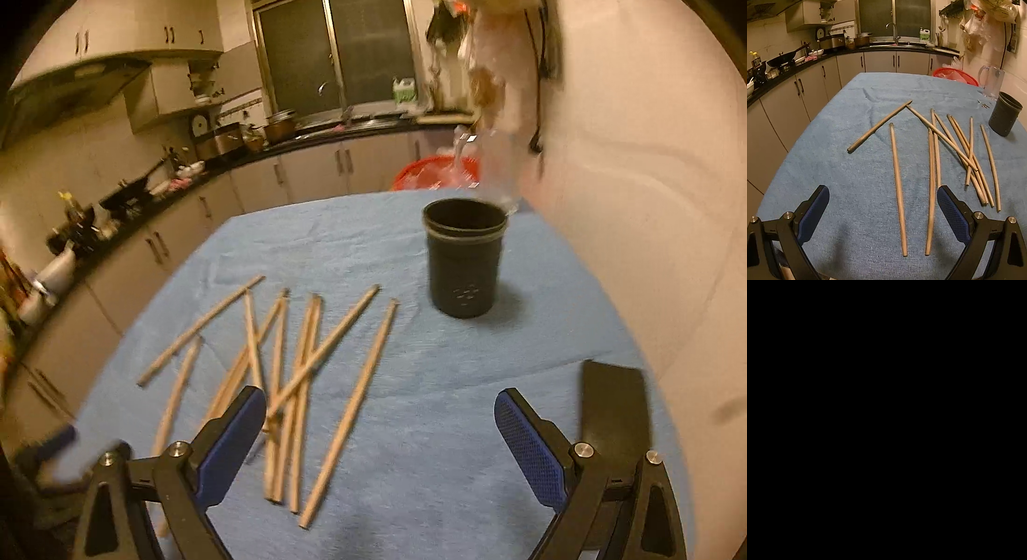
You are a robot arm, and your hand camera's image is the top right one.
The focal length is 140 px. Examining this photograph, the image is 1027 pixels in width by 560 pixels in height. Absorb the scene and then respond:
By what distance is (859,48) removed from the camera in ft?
4.619

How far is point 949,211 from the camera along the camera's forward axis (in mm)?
83

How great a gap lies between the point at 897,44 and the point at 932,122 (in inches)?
70.08

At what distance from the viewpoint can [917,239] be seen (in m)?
0.127

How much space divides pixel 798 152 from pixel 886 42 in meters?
2.004

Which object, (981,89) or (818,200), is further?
(981,89)

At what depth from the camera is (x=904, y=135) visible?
267 millimetres

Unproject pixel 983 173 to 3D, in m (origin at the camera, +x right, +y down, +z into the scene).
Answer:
(0.176, 0.056, 0.198)

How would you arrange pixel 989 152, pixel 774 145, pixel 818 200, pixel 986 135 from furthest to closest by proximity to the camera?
pixel 774 145 → pixel 986 135 → pixel 989 152 → pixel 818 200

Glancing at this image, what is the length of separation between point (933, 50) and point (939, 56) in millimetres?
92

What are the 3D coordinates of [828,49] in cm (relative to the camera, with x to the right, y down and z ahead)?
(-68.1, -109.9, 127.6)

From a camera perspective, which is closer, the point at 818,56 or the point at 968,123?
the point at 968,123

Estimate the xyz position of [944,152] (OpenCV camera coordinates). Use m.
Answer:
(0.105, 0.023, 0.233)

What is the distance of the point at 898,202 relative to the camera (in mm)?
164

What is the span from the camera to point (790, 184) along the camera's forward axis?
0.587 feet

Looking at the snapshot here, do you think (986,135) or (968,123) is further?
(968,123)

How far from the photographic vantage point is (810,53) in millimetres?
1139

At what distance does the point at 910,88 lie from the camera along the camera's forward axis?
1.468ft

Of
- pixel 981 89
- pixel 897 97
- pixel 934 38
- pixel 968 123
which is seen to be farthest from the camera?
pixel 934 38

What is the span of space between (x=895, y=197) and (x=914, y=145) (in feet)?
0.355

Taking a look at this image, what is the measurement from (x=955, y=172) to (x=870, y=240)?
0.164m

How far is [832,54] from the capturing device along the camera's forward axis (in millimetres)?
1275

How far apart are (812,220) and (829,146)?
0.191 m
